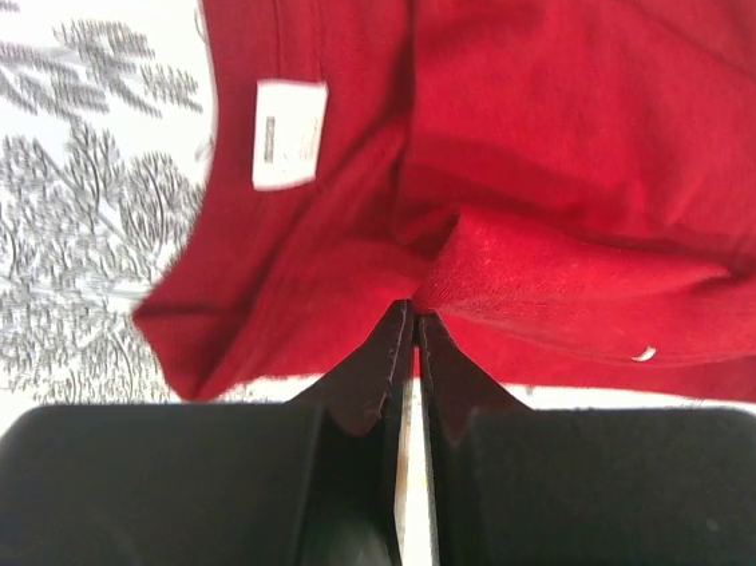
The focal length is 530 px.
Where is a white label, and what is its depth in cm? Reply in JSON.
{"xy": [289, 107], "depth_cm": 13.1}
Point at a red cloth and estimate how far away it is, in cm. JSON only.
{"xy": [590, 137], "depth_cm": 16.4}
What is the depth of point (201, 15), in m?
0.124
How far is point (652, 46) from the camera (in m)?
0.149
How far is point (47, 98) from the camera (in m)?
0.125
